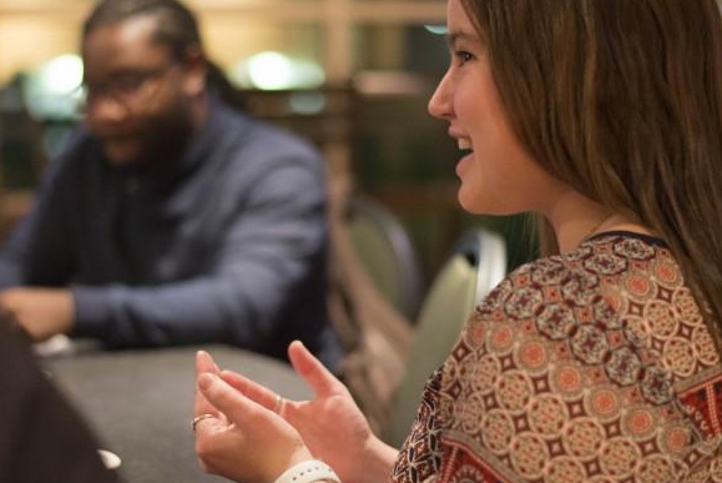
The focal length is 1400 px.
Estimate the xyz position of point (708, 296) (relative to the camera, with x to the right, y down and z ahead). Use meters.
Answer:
(0.26, 0.04, 1.08)

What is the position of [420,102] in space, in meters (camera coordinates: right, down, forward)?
(0.25, -0.58, 5.91)

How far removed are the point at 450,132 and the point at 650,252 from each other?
0.24m

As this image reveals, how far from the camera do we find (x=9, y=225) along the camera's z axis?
5.31 meters

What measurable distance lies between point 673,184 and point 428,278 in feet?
15.6

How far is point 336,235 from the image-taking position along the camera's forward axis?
10.6 ft

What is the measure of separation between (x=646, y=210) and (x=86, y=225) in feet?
6.28

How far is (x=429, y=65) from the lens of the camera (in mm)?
5944

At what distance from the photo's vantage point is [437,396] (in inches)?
45.3

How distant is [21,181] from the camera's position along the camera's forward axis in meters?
5.61

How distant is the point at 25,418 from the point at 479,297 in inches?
51.7

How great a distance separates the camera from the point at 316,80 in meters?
5.88

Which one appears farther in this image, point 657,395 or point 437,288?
point 437,288

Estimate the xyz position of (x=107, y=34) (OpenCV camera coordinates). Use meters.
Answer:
(-0.50, -0.41, 2.73)

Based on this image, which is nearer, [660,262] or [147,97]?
[660,262]

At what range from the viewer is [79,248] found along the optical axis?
2875mm

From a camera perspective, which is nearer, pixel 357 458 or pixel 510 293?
pixel 510 293

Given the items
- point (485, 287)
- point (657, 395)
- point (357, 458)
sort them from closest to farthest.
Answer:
point (657, 395), point (357, 458), point (485, 287)

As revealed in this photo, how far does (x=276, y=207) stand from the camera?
2.63m

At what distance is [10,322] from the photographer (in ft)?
1.96

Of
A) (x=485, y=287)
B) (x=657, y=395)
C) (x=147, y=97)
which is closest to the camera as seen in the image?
(x=657, y=395)

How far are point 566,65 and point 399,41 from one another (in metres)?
4.90

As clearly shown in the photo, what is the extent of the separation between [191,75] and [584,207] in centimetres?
175
